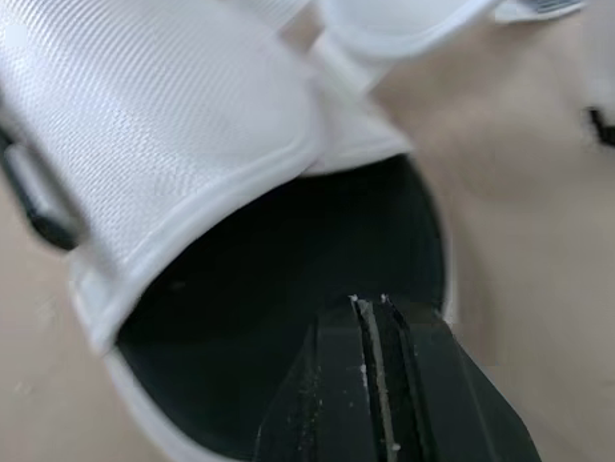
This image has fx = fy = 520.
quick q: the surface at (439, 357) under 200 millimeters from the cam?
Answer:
yes
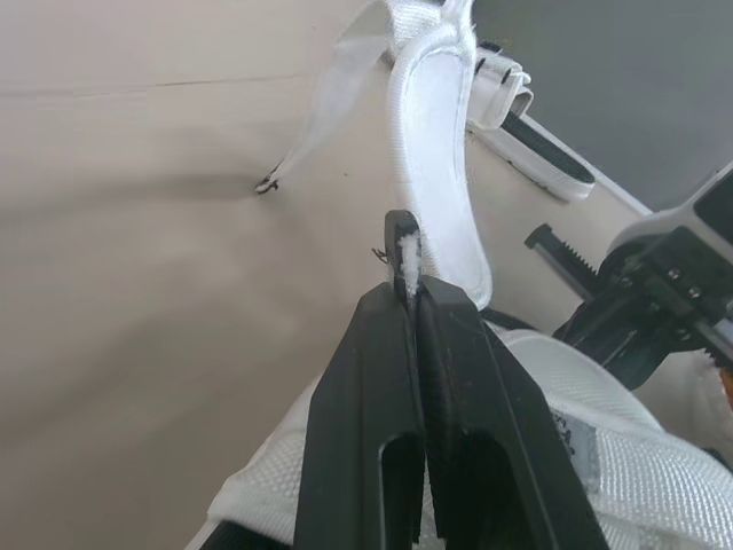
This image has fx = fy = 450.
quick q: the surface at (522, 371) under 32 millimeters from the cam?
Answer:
no
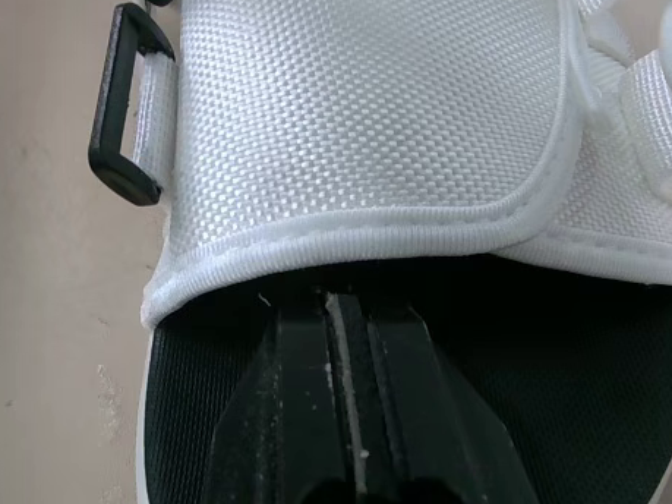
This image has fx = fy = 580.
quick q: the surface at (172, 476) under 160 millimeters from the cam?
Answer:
yes
